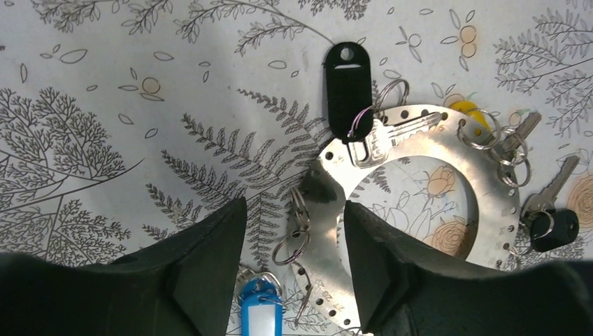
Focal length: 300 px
Would choosing the yellow key seen at 463,106 be an error if the request was for whichever of the yellow key seen at 463,106 and the black-tagged key seen at 347,64 is further right in the image?
Answer:
No.
Sorting detections by x ascending, would the yellow key seen at 463,106 come after or before an object sitting exactly at the image centre?
Answer:
After.
